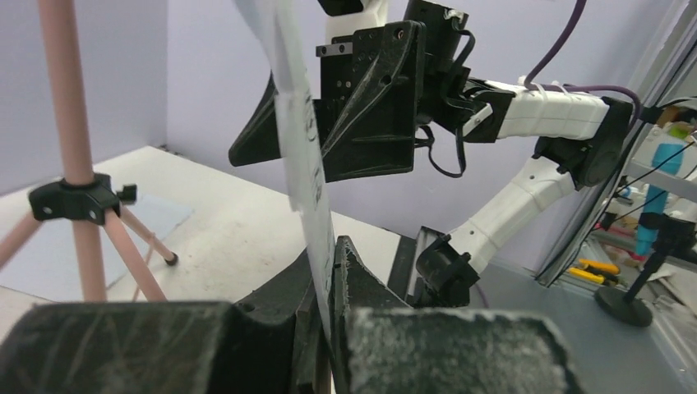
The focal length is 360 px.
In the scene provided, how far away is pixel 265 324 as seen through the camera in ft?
0.136

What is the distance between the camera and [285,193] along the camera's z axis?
931 mm

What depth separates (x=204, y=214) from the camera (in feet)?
2.389

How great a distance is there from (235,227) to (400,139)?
1.791 ft

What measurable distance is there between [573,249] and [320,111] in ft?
2.331

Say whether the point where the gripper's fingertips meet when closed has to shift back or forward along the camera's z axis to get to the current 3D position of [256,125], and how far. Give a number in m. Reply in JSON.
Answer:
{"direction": "forward", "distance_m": 0.129}

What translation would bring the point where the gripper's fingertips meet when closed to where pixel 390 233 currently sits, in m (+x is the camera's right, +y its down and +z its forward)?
(0.109, 0.059, 0.690)

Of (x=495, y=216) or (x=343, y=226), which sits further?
(x=343, y=226)

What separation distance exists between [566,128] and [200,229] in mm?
624

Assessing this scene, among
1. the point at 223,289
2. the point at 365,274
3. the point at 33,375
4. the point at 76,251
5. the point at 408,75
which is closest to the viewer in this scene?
the point at 33,375

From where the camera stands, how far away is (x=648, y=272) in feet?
2.410

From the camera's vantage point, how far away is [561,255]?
0.775 meters

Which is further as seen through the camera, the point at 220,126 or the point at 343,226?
the point at 220,126

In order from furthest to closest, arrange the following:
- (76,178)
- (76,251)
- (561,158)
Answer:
(561,158), (76,251), (76,178)

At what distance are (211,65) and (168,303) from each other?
95.2 centimetres

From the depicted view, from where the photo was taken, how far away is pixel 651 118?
0.617 m

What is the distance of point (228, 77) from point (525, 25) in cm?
66.0

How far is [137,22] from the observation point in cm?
77.1

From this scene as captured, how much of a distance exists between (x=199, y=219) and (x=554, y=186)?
2.063ft

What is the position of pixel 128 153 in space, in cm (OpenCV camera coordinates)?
(-53.9, -12.0, 87.3)

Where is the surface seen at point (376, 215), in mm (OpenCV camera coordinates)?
(75, 35, 902)

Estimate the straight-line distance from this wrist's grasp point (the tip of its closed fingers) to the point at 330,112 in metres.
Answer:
0.175

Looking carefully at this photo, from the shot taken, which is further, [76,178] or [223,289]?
[223,289]

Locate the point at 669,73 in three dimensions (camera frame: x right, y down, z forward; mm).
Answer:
(546, -216, 594)

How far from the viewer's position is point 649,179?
0.675 m

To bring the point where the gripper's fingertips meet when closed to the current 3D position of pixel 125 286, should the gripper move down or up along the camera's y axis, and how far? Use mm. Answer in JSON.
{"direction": "down", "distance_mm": 111}

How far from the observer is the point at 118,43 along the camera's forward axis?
74.8 centimetres
